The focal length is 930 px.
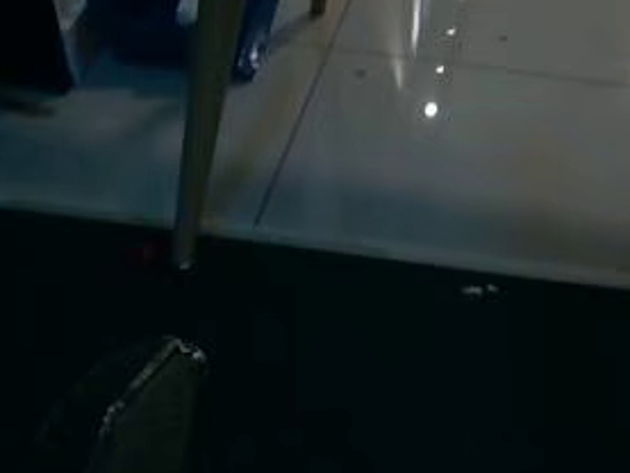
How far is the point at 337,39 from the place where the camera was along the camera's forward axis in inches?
59.51

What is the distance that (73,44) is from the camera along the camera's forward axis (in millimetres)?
1414

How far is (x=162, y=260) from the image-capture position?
117.4 centimetres

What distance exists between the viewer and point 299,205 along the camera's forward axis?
123.7cm

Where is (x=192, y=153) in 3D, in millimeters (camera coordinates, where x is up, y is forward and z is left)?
(92, 1052, 133)

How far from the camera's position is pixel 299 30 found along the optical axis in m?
1.537

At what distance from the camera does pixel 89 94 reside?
4.691 ft

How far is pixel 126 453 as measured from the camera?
0.073m

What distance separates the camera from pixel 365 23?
154.3 centimetres

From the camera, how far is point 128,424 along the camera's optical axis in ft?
0.244
